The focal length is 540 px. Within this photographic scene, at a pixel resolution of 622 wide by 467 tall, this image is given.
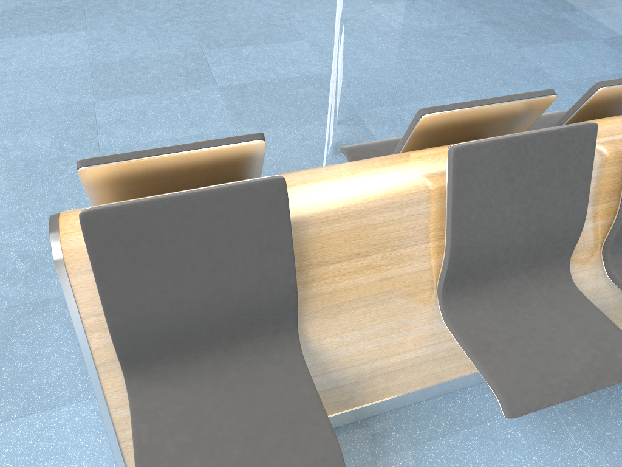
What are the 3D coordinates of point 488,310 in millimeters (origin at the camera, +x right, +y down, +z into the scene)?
(567, 245, 1718)

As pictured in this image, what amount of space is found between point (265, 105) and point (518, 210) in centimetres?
199

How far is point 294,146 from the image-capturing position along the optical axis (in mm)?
2959

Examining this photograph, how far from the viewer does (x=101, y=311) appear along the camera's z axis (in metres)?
1.39

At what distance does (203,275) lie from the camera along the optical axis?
1.36 m

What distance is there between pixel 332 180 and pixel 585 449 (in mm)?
1258

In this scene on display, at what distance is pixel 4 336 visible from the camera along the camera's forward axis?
2.01 meters

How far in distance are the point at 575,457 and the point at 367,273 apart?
96cm

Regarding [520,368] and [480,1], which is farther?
[480,1]

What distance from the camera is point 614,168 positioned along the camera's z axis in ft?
5.79

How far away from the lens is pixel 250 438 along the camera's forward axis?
1.37 meters

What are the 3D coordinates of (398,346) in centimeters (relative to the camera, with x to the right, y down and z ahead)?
(29, 37, 177)

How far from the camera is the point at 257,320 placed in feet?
4.87

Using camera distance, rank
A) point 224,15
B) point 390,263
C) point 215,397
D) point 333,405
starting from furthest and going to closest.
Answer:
point 224,15, point 333,405, point 390,263, point 215,397

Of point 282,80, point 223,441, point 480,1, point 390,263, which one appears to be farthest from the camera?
point 480,1

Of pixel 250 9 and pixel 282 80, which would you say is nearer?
pixel 282 80

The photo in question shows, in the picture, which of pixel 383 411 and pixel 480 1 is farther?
pixel 480 1

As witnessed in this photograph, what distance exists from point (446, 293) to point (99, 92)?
8.34 feet

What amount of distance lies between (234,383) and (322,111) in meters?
2.10

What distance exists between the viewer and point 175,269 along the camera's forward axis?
4.37 feet

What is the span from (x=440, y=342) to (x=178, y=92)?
7.54ft

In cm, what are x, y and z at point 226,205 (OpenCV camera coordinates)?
(-21, -7, 132)

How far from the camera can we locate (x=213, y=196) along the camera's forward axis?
1297 millimetres
